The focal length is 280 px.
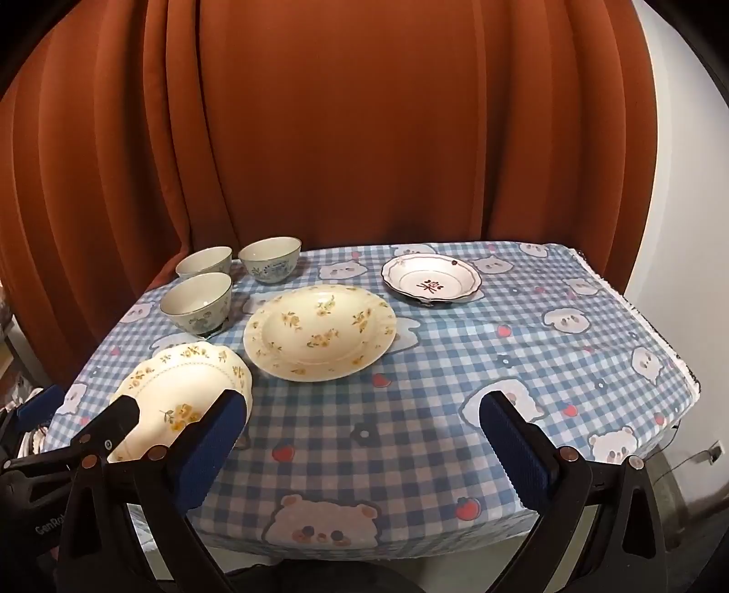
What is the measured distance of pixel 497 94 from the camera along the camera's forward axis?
1.460 feet

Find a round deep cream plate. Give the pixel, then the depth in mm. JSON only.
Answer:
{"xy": [319, 331], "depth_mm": 407}

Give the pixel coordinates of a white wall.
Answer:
(684, 228)

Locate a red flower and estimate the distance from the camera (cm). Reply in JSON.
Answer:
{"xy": [431, 278], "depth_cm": 52.7}

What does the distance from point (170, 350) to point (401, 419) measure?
32.1 centimetres

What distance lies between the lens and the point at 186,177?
466 mm

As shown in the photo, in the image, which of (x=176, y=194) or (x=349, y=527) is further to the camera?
(x=176, y=194)

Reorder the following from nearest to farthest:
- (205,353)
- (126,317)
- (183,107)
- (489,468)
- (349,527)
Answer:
(349,527)
(489,468)
(205,353)
(183,107)
(126,317)

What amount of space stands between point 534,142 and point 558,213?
23.8 cm

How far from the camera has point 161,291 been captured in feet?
1.732

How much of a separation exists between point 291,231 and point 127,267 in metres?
0.457

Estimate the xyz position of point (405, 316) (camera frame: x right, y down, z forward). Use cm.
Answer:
(6.9, 0.7, 44.5)

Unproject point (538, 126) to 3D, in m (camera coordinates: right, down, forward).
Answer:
(0.429, -0.453, 0.471)

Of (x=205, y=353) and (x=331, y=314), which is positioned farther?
(x=331, y=314)

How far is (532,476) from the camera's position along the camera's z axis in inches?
2.43

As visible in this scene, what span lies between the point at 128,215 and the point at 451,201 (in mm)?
810

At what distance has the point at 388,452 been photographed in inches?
10.31

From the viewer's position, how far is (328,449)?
10.47 inches

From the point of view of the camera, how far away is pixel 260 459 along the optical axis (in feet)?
0.825

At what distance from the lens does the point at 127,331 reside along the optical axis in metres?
0.412
